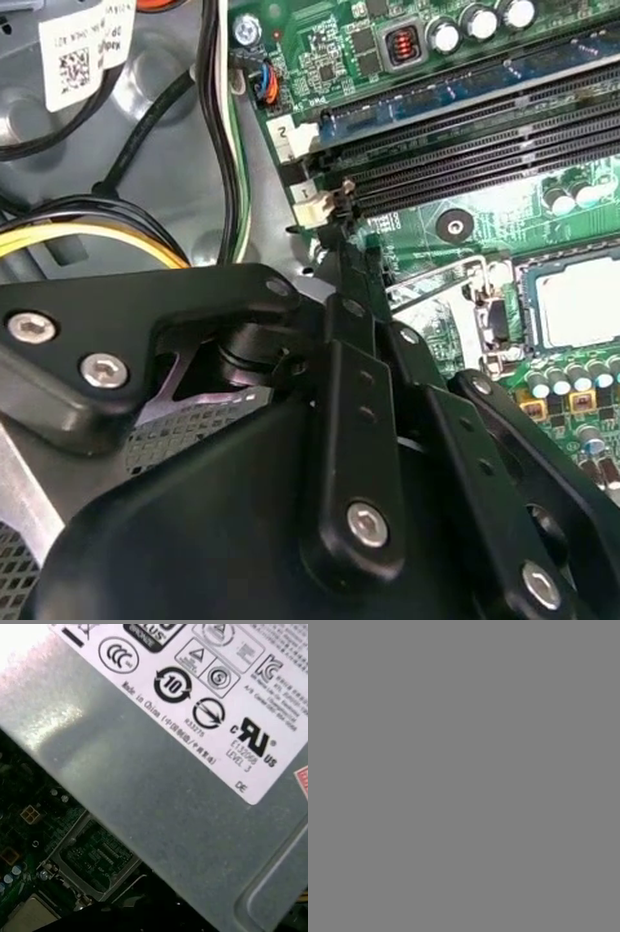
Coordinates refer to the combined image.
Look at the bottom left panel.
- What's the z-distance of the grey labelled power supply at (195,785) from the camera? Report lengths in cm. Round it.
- Approx. 4 centimetres.
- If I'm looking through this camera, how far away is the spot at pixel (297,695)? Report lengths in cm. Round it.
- Approx. 5 centimetres.
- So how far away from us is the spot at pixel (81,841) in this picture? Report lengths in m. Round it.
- Approx. 0.18 metres.
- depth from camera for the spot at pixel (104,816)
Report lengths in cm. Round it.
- Approx. 4 centimetres.
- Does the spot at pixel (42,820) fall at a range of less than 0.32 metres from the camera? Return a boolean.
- True
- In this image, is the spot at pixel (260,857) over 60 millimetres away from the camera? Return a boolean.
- False
